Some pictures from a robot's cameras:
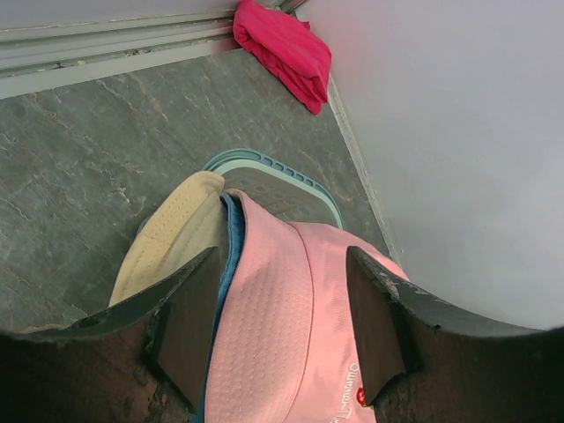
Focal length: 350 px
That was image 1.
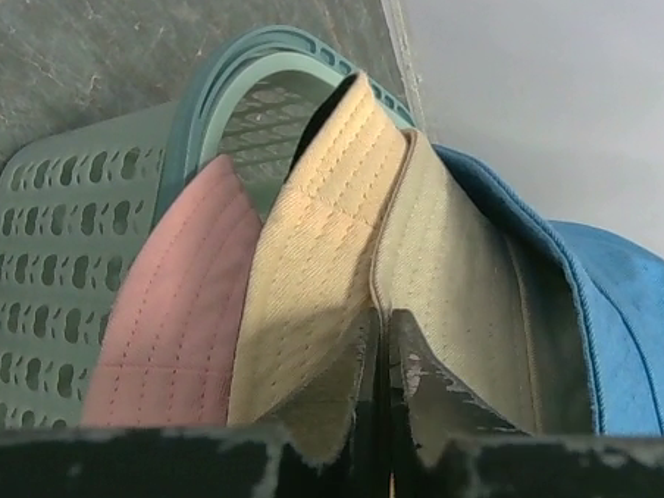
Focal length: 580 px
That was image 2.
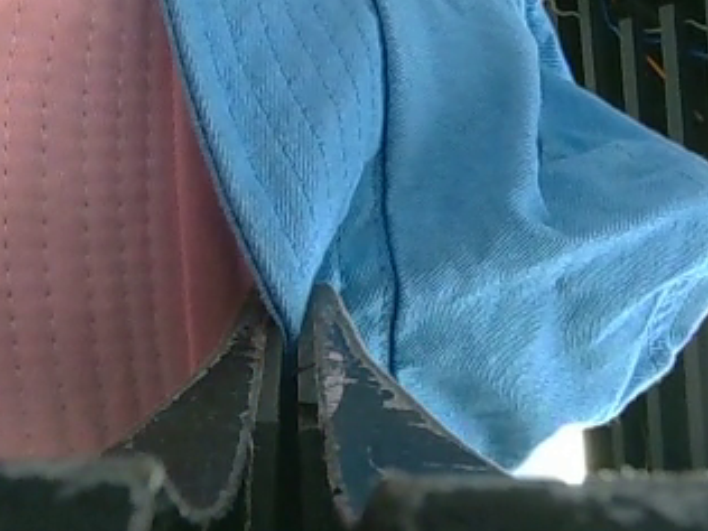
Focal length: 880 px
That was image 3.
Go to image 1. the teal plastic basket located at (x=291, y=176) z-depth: 13.3 in.
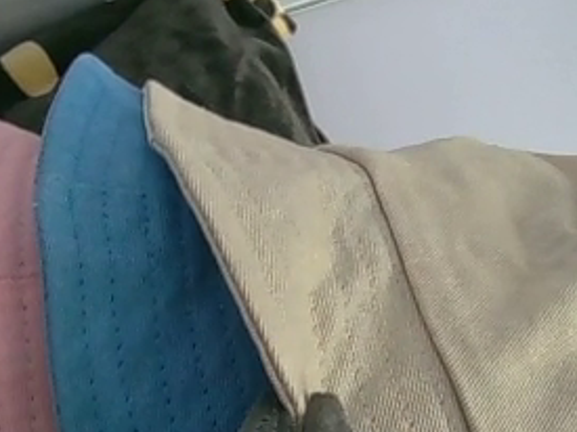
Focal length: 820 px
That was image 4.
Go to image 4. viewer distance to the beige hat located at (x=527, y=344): 6.4 in.
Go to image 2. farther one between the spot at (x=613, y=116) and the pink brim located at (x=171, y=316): The spot at (x=613, y=116).
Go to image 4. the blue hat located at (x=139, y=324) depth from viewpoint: 5.9 in.
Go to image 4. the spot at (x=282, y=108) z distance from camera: 25.5 in.
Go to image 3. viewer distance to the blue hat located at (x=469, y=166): 6.9 in.
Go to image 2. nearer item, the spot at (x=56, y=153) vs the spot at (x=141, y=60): The spot at (x=56, y=153).
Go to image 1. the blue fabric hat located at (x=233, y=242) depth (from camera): 7.5 in.
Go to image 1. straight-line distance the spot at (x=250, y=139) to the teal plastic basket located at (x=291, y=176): 9.1 in.
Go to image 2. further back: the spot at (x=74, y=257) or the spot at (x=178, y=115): The spot at (x=74, y=257).
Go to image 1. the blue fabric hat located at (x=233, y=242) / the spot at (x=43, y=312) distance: 10.0 in.
